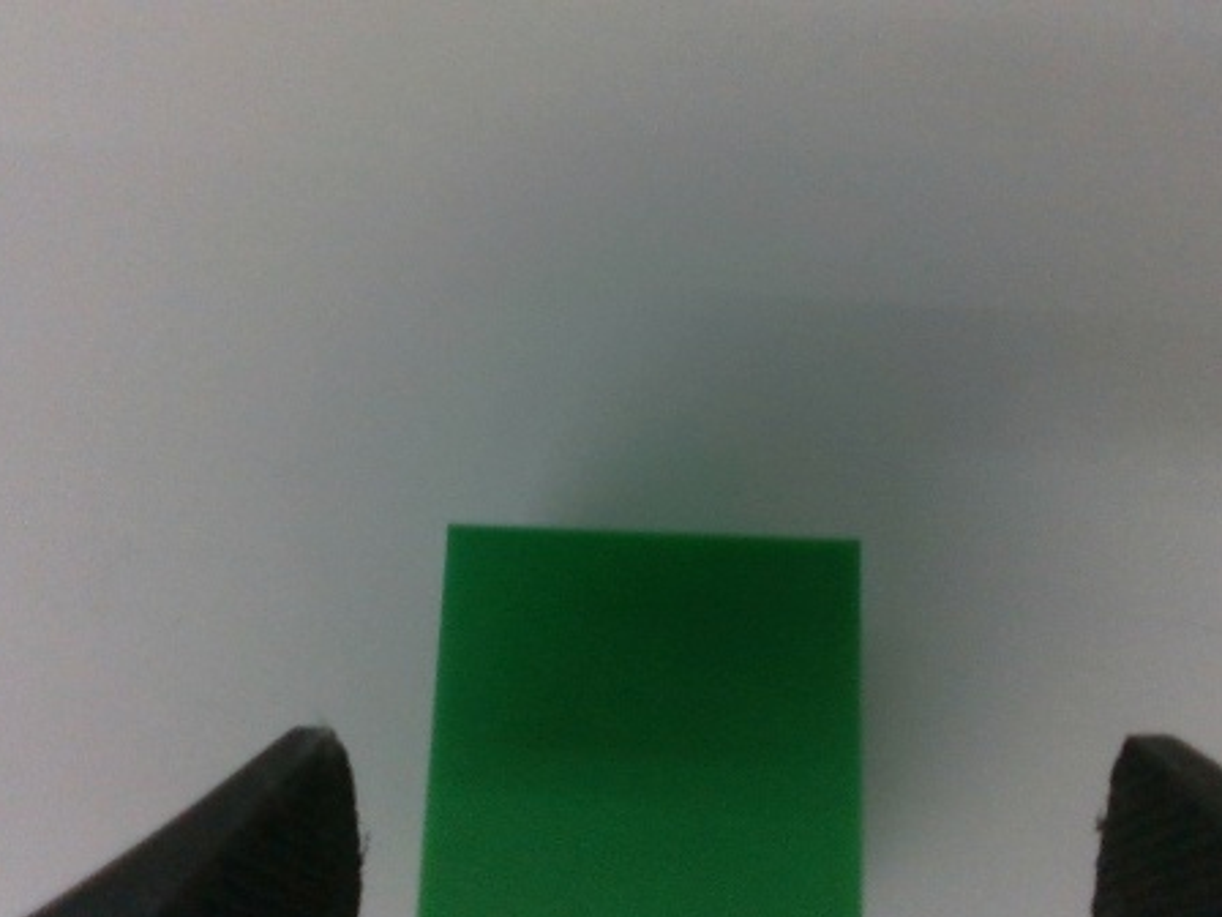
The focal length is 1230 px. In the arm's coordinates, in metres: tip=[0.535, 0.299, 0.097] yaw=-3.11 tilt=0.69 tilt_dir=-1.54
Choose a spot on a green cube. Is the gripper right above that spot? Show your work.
Green cube: at (647, 743)
Spot straight below the gripper: (710, 845)
Gap right in the image ≈ -0.008 m
Gap up in the image ≈ 0.011 m
Image right, in the arm's axes = (cos(yaw), sin(yaw)) = (cos(-3.11), sin(-3.11)) = (-1.000, -0.032)
Image up, in the arm's axes = (-sin(yaw), cos(yaw)) = (0.032, -1.000)
Move = gap right × image right + gap up × image up = -0.008 × (-1.000, -0.032) + 0.011 × (0.032, -1.000) = (0.008, -0.011) m
Target = tip + move = (0.535, 0.299) + (0.008, -0.011) = (0.543, 0.288) m
Distance to move = √(0.008² + (-0.011)²) = 0.014 m
Lined up (within 0.02 m)? 0.014 < 0.02, so yes
